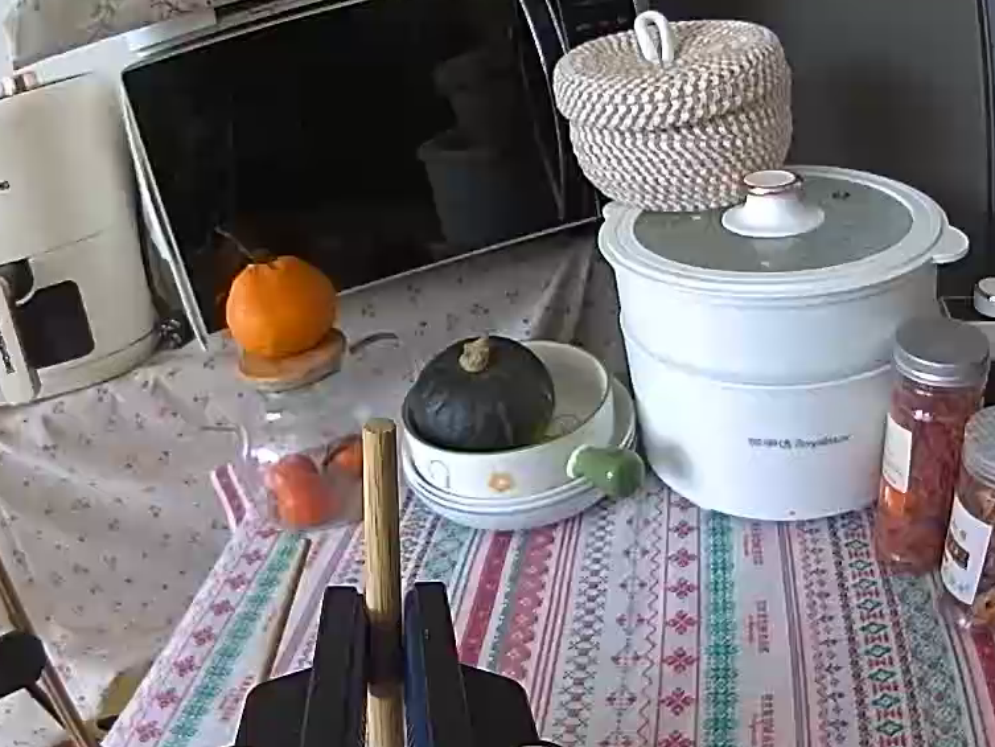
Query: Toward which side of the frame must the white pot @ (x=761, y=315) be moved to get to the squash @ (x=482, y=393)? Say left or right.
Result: left
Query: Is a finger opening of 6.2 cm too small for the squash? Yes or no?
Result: yes
